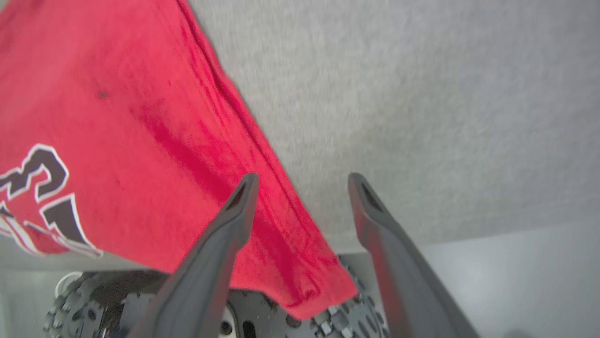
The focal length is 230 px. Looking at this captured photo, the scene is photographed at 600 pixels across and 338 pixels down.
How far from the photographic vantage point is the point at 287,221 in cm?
15.3

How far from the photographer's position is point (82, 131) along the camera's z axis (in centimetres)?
16.0

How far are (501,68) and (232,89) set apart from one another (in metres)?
0.15

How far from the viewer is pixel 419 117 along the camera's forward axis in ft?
0.44

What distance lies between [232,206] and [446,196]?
13.0 centimetres

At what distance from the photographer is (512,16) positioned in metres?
0.11

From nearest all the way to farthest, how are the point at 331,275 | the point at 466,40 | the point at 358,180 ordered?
the point at 358,180 → the point at 466,40 → the point at 331,275

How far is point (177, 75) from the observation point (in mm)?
147

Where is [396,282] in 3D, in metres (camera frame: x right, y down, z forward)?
(0.028, 0.033, 0.063)

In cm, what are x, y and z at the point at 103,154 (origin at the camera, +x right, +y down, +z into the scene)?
(-14.0, -0.8, 16.0)

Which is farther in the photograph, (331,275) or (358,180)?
(331,275)

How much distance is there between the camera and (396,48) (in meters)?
0.13

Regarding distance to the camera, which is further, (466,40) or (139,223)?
(139,223)

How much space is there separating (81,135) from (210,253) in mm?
168

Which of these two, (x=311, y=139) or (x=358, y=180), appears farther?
(x=311, y=139)

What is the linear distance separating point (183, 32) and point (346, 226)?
16.2cm

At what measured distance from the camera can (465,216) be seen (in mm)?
141

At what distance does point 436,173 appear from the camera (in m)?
0.14

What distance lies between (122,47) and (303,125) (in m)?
0.13

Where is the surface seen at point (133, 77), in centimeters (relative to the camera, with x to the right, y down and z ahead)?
(-11.2, -6.0, 15.2)

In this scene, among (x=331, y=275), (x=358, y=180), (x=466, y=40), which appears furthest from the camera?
(x=331, y=275)

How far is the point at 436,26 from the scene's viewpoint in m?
0.12

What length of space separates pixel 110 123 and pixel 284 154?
126mm
